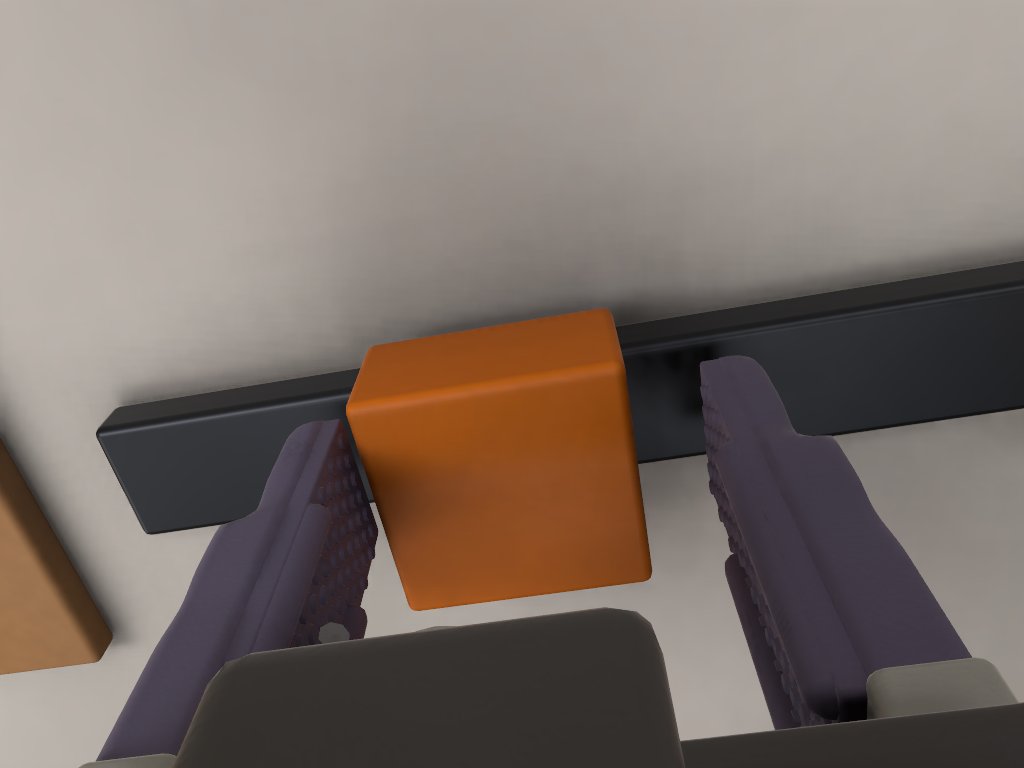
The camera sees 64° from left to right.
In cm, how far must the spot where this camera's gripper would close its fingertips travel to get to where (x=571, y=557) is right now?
2.2

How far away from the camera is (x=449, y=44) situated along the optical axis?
15.1cm

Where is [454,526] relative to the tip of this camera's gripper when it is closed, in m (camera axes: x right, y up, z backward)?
(-0.014, -0.014, 0.003)

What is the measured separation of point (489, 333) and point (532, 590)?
5.2 centimetres

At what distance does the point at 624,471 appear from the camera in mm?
148

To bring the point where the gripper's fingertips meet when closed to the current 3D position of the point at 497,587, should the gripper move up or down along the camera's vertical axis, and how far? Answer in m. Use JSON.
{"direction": "down", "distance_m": 0.028}

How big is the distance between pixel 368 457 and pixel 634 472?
1.91 inches

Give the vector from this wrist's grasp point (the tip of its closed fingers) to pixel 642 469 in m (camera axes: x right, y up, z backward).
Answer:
(0.028, -0.008, -0.037)

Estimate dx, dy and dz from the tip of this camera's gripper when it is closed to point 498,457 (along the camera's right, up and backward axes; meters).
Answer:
(-0.006, 0.000, 0.010)

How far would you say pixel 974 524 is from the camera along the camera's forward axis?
202 millimetres

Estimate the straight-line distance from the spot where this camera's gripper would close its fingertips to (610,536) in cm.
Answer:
2.2

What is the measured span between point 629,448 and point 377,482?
47 millimetres

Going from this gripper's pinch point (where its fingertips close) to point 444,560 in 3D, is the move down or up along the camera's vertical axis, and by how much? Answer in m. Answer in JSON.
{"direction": "down", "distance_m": 0.021}

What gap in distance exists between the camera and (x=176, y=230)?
16.8 centimetres

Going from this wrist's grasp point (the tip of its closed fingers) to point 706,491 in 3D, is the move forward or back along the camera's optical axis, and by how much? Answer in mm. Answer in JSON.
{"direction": "forward", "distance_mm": 40}

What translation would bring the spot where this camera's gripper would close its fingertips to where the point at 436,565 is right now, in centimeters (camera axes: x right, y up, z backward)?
(-1.8, -2.3, -0.2)

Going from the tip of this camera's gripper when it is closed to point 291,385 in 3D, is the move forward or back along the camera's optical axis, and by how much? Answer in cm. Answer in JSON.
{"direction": "forward", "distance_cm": 2.1}

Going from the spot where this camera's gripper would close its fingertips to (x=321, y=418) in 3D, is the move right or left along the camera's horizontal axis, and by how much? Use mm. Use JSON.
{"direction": "left", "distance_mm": 44}

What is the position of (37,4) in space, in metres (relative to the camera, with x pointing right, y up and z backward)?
(-0.086, 0.069, -0.148)

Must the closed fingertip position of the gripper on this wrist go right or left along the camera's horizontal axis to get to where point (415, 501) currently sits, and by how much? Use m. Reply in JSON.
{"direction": "left", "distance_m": 0.021}
